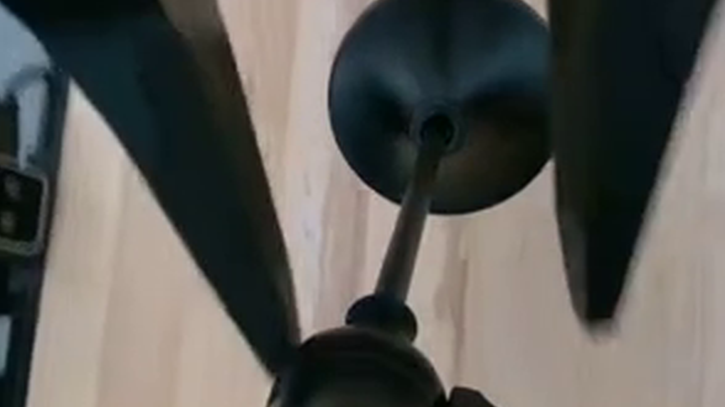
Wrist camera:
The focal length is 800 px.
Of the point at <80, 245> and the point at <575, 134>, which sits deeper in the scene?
The point at <80, 245>

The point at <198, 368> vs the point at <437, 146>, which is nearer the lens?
The point at <437, 146>

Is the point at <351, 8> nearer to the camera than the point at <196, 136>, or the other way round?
The point at <196, 136>

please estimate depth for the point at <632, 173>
4.2 in

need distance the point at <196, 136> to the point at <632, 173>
2.2 in

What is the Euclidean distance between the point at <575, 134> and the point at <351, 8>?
12.0 in

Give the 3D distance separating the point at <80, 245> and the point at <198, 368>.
4.0 in

